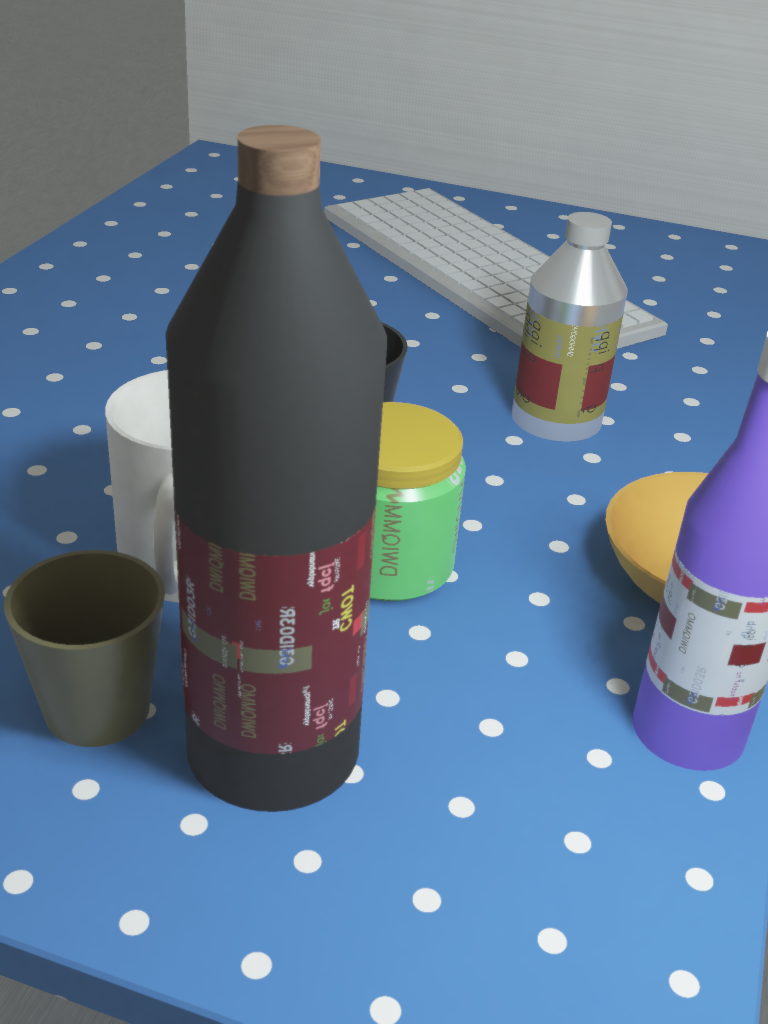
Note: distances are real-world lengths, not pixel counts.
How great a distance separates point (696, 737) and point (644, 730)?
0.03m

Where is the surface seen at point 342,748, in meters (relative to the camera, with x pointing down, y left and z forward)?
(0.114, 0.020, 0.566)

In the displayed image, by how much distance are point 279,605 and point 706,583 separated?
0.20 m

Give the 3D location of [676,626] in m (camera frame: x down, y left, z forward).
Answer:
(0.056, -0.142, 0.570)

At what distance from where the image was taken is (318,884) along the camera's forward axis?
534mm

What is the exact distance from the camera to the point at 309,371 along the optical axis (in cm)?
43.5

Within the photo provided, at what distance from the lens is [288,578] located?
485 mm

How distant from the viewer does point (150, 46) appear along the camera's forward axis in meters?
4.12

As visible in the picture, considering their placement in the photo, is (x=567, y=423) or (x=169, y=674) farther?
(x=567, y=423)

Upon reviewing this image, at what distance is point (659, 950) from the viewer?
517mm

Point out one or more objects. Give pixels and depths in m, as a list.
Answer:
- bottle (570, 335): 0.817 m
- cup (85, 612): 0.614 m

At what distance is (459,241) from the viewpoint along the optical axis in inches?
44.28

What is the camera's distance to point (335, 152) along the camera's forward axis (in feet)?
4.35

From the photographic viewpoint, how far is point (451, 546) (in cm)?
69.8

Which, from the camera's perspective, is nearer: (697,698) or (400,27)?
(697,698)

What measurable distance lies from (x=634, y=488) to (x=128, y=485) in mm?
315

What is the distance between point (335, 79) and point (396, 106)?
0.07 metres

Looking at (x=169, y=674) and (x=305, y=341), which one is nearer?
(x=305, y=341)
